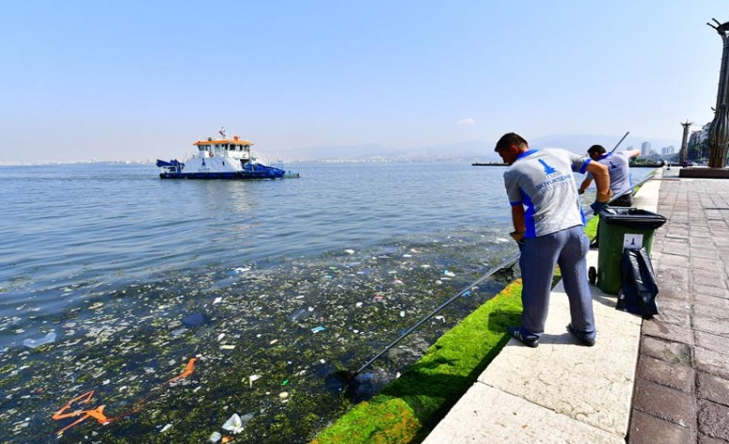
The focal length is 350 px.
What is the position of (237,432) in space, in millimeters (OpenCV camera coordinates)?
(-1064, 1768, 2933)

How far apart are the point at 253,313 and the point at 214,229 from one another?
8735 millimetres

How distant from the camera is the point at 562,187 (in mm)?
2650

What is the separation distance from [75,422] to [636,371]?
476cm

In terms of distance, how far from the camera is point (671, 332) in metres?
3.09

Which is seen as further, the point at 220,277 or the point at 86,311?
the point at 220,277

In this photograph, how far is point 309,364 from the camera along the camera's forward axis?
387 cm

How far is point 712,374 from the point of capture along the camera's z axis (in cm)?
252

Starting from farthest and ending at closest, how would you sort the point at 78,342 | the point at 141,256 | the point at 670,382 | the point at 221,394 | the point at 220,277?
the point at 141,256 → the point at 220,277 → the point at 78,342 → the point at 221,394 → the point at 670,382

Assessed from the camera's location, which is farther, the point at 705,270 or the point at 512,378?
the point at 705,270

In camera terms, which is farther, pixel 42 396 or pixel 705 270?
pixel 705 270

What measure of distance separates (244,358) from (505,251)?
661cm

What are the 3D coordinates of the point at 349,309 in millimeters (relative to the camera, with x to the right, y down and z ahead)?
(-225, 1340, 5276)

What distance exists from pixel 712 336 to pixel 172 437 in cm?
476

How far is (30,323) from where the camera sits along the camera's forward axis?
5.29m

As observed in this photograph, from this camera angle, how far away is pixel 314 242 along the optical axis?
10.5 metres

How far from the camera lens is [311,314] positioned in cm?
517

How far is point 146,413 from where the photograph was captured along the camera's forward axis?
3238mm

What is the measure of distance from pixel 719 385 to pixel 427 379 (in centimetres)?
206

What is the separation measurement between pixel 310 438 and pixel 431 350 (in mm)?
1302

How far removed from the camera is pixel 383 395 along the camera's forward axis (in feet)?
9.13

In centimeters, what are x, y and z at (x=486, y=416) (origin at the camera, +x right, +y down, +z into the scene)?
(76, 121, 214)

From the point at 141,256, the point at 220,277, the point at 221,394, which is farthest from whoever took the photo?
the point at 141,256
